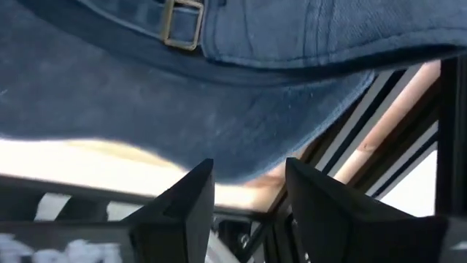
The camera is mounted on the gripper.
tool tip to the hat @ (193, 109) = 56 millimeters
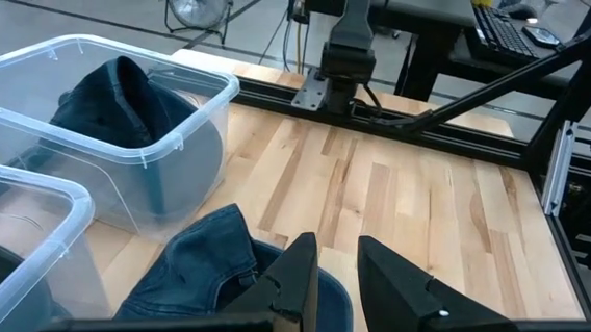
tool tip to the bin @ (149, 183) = 272 millimeters
